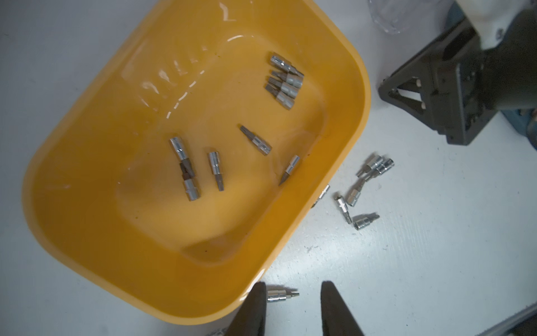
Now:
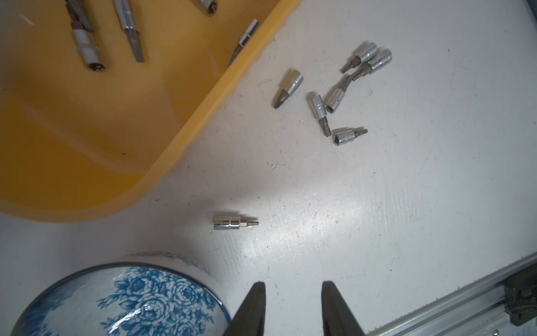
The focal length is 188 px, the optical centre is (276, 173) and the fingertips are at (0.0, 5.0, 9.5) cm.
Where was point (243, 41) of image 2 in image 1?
[289, 169]
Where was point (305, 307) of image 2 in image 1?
out of view
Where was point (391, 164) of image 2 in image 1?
[400, 238]
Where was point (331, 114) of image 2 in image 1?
[351, 207]
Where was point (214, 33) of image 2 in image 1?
[268, 165]
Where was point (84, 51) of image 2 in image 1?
[190, 192]
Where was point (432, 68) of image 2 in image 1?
[427, 165]
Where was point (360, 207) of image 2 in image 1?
[377, 274]
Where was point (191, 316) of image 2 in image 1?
out of view
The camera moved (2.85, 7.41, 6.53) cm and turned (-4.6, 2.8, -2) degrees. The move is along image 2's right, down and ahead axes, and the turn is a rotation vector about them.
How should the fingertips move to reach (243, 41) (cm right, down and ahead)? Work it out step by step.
In image 1: (289, 169)
Lens distortion: small
Without the rotation = (289, 169) rotated by (4.6, -2.8, 2) degrees = (280, 154)
Disparity in y = 154 − 41 = 113 px
Pixels from centre = 154 − 173 = -19 px
Depth = (focal length × move down − pixels from centre × move ahead) ÷ disparity = (188 × 7.41 − (-19) × 6.53) ÷ 113 = (1393.08 − (-124.07)) ÷ 113 = 1517.15 ÷ 113 = 13.4 cm
Right of the camera ≈ -2.3 cm
Down from the camera ≈ -8.9 cm
Offset = (right, down, depth) − fingertips = (-2.3, -8.9, 13.4) − (0.0, 5.0, 9.5) = (-2.3, -13.9, 3.9) cm
Would the fingertips close on that exact spot? no
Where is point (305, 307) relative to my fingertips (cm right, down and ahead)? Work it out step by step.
In image 1: out of view, so can't triangulate
Depth by eye ≈ 19.6 cm
Right of the camera ≈ 3.0 cm
Down from the camera ≈ 13.0 cm
Offset = (right, down, depth) − fingertips = (3.0, 13.0, 19.6) − (0.0, 5.0, 9.5) = (3.0, 8.0, 10.1) cm
Would the fingertips close on that exact spot? no
